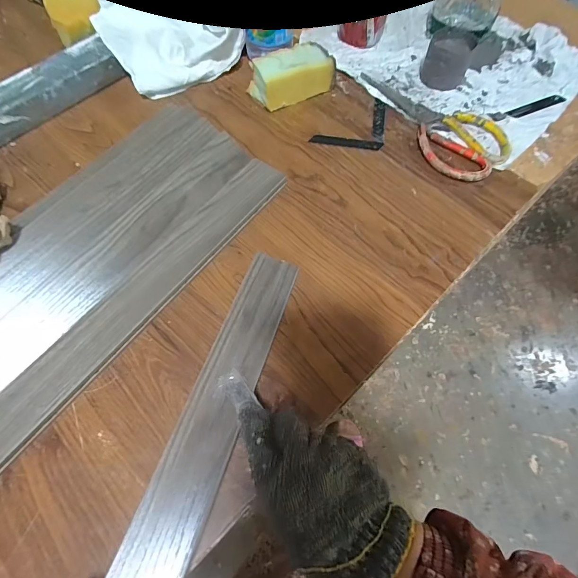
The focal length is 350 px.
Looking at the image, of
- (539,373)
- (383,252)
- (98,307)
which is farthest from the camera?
(539,373)

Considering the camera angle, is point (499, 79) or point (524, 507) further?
point (524, 507)

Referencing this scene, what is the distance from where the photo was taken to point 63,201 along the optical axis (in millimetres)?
393

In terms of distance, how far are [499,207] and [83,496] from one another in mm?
539

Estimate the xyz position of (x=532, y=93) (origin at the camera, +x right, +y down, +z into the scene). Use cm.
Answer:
(37.1, -29.8, 53.8)

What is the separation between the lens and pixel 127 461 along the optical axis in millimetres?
311

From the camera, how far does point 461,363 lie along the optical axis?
4.090 ft

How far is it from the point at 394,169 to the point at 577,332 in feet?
4.287

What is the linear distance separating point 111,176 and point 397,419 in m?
1.081

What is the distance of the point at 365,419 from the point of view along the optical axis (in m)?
1.139

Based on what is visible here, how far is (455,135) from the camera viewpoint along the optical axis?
0.491m

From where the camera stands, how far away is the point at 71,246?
370 millimetres

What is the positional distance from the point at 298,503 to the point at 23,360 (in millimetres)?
287

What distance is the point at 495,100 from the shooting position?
0.529 m

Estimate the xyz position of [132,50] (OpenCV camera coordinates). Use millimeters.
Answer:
(-221, -337, 499)

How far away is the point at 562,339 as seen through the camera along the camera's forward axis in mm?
1286

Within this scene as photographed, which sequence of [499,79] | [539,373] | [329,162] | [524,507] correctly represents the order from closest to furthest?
1. [329,162]
2. [499,79]
3. [524,507]
4. [539,373]

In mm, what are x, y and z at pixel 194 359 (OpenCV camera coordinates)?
(-94, 70, 351)

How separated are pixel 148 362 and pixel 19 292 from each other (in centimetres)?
14.7

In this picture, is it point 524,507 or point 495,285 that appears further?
point 495,285

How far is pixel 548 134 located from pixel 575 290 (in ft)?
3.973

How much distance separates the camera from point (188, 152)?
0.428 meters

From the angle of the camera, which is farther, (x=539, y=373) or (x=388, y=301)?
(x=539, y=373)
